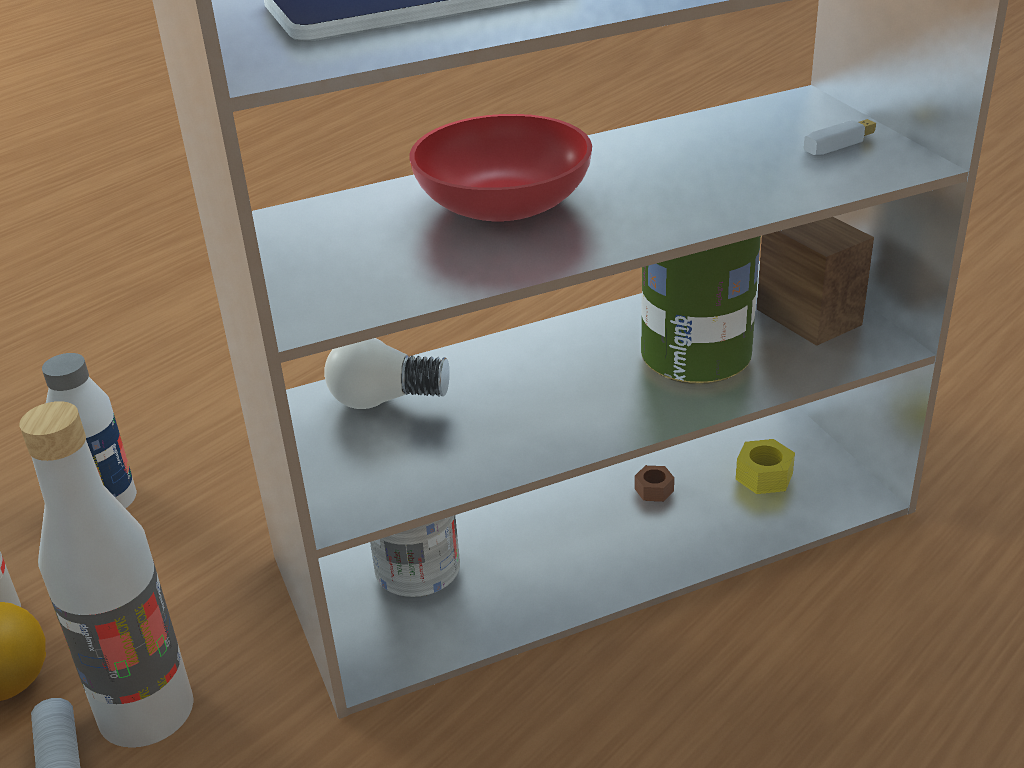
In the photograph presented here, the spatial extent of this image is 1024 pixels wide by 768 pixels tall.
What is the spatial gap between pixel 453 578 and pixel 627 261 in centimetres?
28.5

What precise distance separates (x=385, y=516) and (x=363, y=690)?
137mm

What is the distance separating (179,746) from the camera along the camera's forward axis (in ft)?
2.46

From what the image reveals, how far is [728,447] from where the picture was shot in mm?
956

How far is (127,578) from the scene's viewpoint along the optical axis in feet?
2.25

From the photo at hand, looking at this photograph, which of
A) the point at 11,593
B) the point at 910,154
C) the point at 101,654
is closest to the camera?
the point at 101,654

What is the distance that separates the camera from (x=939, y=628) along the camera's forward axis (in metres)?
0.80

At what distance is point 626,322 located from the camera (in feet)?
2.84

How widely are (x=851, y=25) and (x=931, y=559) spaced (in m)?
0.37

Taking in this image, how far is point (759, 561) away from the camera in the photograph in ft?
2.79

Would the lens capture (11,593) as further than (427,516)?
Yes

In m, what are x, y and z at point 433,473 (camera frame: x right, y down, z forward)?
(-0.047, 0.054, 0.735)

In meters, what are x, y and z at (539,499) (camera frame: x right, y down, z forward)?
(0.021, 0.087, 0.916)

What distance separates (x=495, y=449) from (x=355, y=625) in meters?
0.17

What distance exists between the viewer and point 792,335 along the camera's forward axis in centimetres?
84.0

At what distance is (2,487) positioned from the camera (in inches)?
38.23

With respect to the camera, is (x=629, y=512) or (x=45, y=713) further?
(x=629, y=512)
